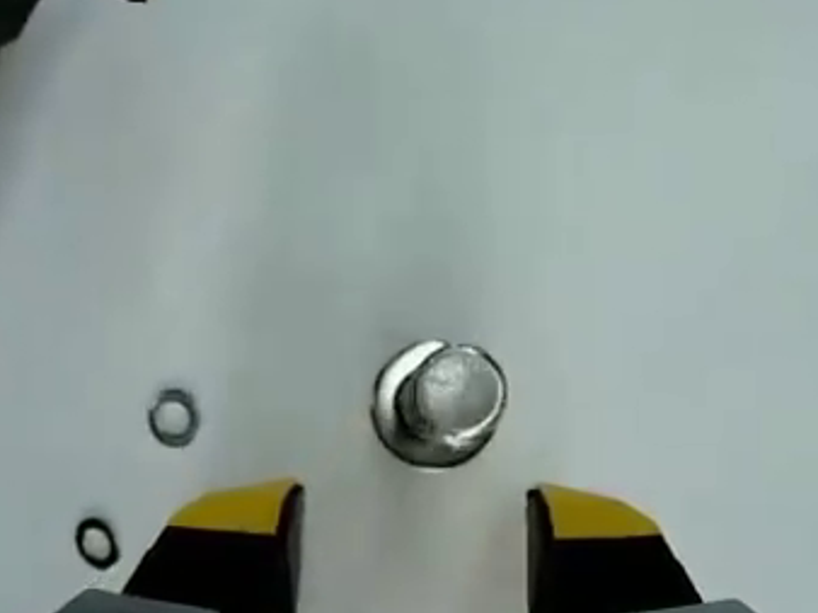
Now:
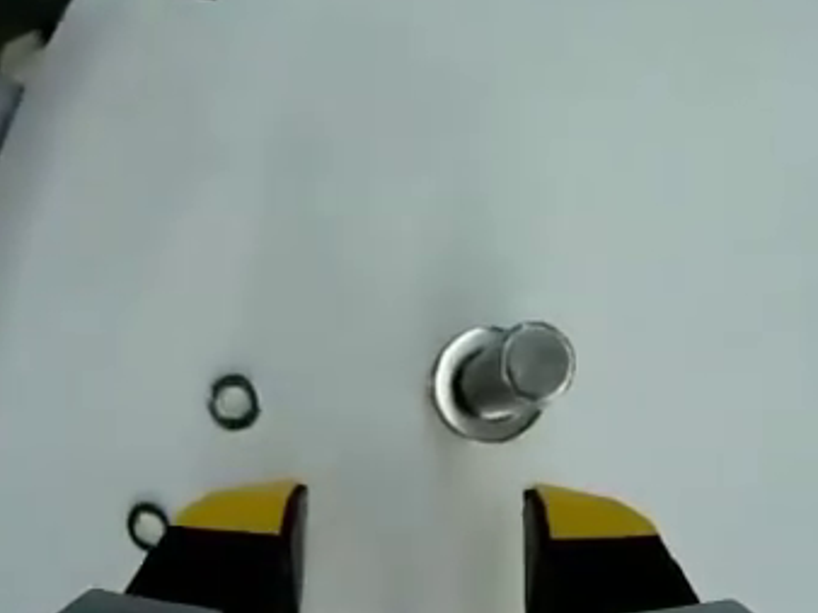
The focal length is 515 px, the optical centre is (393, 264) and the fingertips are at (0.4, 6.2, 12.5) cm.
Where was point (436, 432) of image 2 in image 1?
[381, 453]
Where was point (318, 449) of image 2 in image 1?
[262, 466]
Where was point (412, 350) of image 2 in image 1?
[361, 364]
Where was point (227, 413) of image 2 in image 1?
[167, 428]
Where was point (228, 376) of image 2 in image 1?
[170, 391]
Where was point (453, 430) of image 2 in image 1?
[396, 453]
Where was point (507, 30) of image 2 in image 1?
[477, 19]
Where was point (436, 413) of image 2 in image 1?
[378, 434]
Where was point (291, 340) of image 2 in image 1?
[242, 354]
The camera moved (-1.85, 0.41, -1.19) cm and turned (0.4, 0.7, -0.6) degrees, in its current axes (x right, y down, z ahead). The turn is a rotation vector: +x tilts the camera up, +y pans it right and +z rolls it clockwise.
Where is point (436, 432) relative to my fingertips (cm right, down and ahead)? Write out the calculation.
Match in image 1: (381, 453)
Lens distortion: small
Corrected for the turn = (381, 453) rotated by (-0.4, -0.7, 0.6) degrees = (373, 457)
Disparity in x = 373 - 436 = -63 px
Pixels from centre = 373 - 393 = -20 px
Depth = (focal length * move right - pixels from centre * move ahead) / disparity = (515 * (-1.85) - (-20) * (-1.19)) / (-63) = (-952.75 - 23.8) / (-63) = -976.55 / (-63) = 15.5 cm
Right of the camera ≈ 1.4 cm
Down from the camera ≈ 5.3 cm
From the fingertips = (right, down, depth) - fingertips = (1.4, 5.3, 15.5) - (0.4, 6.2, 12.5) = (1.0, -0.9, 3.0) cm
If I closed now, would that point be between the fingertips? no
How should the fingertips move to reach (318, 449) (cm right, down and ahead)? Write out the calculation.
Match in image 1: (262, 466)
Lens distortion: too large to triangulate
Depth ≈ 15.8 cm
Right of the camera ≈ -2.4 cm
Down from the camera ≈ 6.0 cm
From the fingertips = (right, down, depth) - fingertips = (-2.4, 6.0, 15.8) - (0.4, 6.2, 12.5) = (-2.8, -0.2, 3.3) cm
If I closed now, would that point be between the fingertips? no
